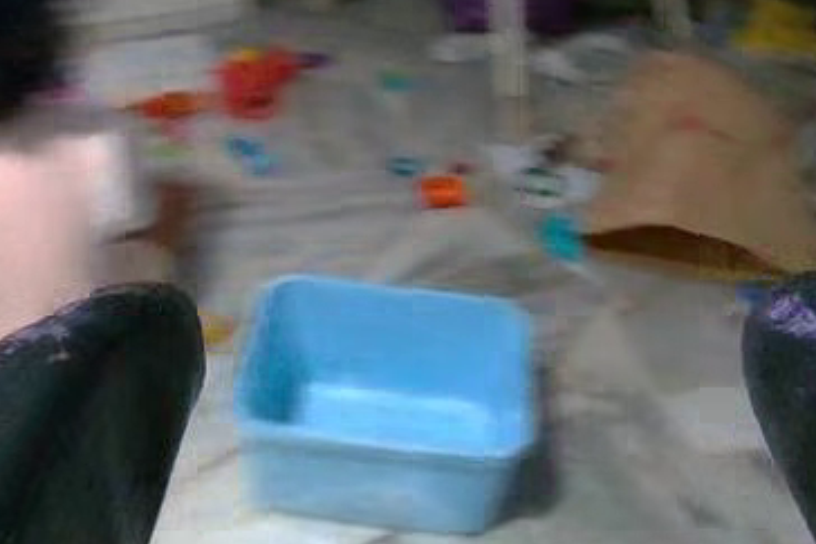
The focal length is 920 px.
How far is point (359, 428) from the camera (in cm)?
109.5
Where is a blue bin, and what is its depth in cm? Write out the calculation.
Pixel: (384, 460)
Endpoints: (237, 389), (536, 424)
Size in the image = sqrt((536 - 237)^2 + (424 - 389)^2) = 301 px
Actual size: about 30.7 cm
Distance = focal length * actual size / size in the image = 920 * 30.7 / 301 = 93.8 cm
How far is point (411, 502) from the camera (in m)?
0.976
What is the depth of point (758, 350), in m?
0.099
